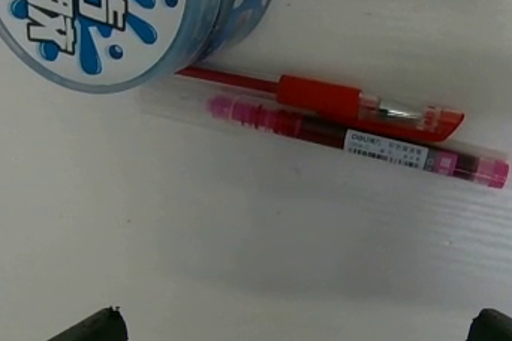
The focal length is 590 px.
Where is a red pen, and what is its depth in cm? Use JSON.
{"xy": [241, 109], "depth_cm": 21.8}
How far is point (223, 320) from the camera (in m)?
0.27
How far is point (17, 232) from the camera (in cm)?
27.8
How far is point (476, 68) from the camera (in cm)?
19.8
